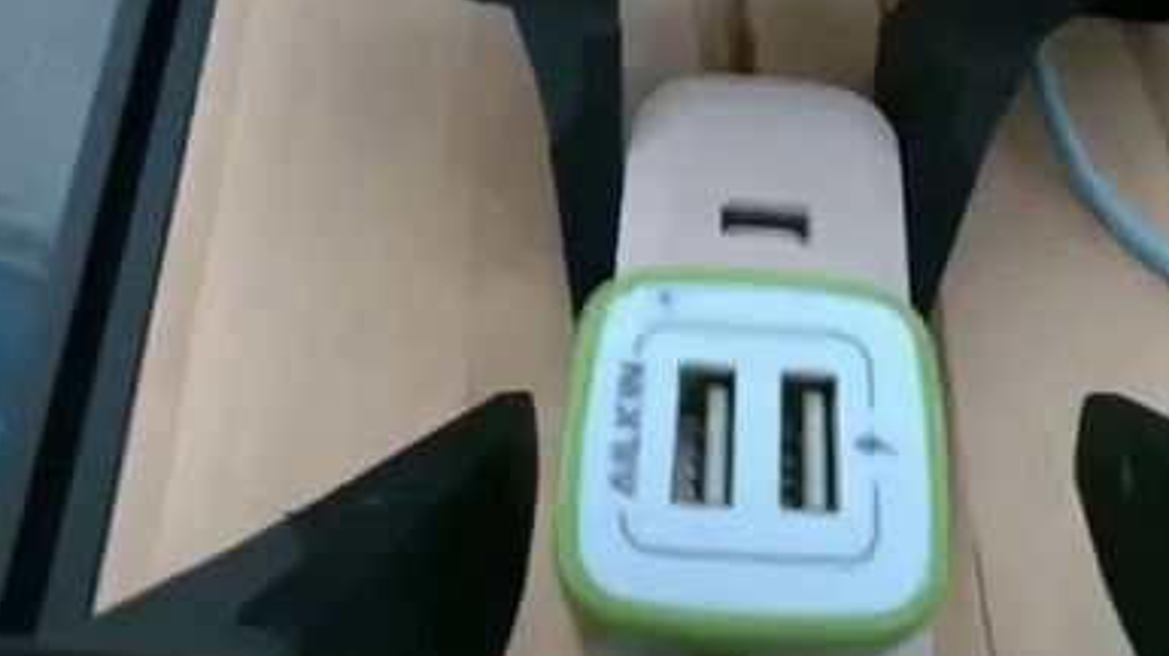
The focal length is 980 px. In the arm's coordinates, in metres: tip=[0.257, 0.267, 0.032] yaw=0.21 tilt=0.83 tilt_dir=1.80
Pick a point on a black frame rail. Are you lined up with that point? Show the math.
Black frame rail: at (104, 211)
Spot straight below the gripper: (816, 437)
Error right in the picture ~ -0.126 m
Error up in the picture ~ 0.058 m
Picture right, in the arm's axes = (cos(yaw), sin(yaw)) = (cos(0.21), sin(0.21)) = (0.978, 0.208)
Picture up, in the arm's axes = (-sin(yaw), cos(yaw)) = (-0.208, 0.978)
Move = error right * picture right + error up * picture up = -0.126 * (0.978, 0.208) + 0.058 * (-0.208, 0.978) = (-0.135, 0.031) m
Target = tip + move = (0.257, 0.267) + (-0.135, 0.031) = (0.122, 0.298) m
Length of the move = sqrt((-0.135)**2 + 0.031**2) = 0.139 m
Lined up (within 0.02 m)? 0.139 >= 0.02, so no
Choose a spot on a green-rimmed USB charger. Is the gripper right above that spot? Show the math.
Green-rimmed USB charger: at (754, 457)
Spot straight below the gripper: (816, 437)
Error right in the picture ~ -0.007 m
Error up in the picture ~ -0.010 m
Picture right, in the arm's axes = (cos(yaw), sin(yaw)) = (cos(0.21), sin(0.21)) = (0.978, 0.208)
Picture up, in the arm's axes = (-sin(yaw), cos(yaw)) = (-0.208, 0.978)
Move = error right * picture right + error up * picture up = -0.007 * (0.978, 0.208) + (-0.010) * (-0.208, 0.978) = (-0.005, -0.011) m
Target = tip + move = (0.257, 0.267) + (-0.005, -0.011) = (0.252, 0.256) m
Length of the move = sqrt((-0.005)**2 + (-0.011)**2) = 0.012 m
Lined up (within 0.02 m)? 0.012 < 0.02, so yes
